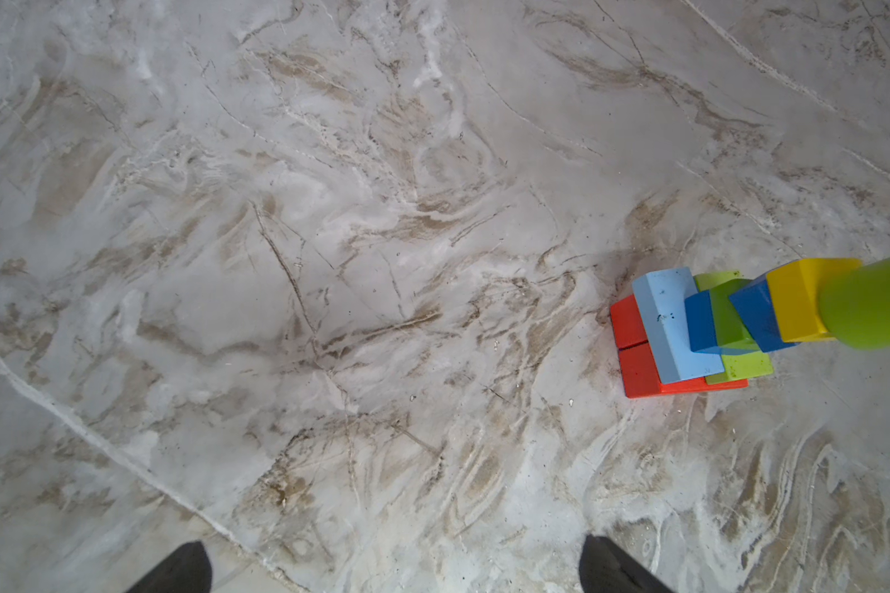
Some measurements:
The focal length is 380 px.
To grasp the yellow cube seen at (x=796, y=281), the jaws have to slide right.
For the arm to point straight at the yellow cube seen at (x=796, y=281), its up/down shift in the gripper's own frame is 41mm up.
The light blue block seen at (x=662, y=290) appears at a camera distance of 218mm.
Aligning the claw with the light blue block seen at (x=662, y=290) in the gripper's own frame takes 156mm to the right and 19mm up.
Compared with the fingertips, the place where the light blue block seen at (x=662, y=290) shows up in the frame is higher.
